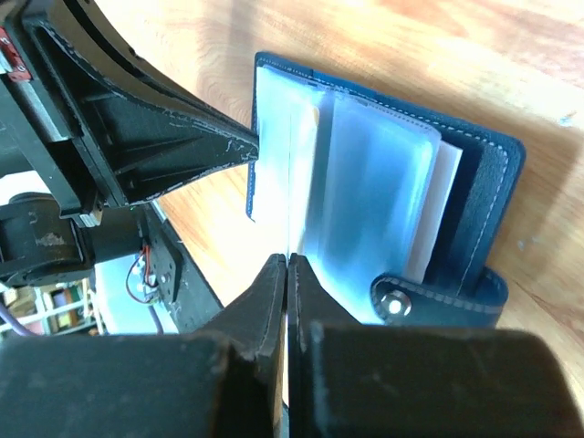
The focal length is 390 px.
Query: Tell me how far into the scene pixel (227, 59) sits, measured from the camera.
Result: 24.6 centimeters
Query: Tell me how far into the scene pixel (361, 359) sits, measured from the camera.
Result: 3.2 centimeters
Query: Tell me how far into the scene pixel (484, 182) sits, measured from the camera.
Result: 12.4 centimeters
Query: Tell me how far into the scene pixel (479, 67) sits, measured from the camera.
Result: 12.6 centimeters
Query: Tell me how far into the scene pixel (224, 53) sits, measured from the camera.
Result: 24.8 centimeters
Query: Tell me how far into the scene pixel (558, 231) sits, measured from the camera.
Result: 11.9 centimeters
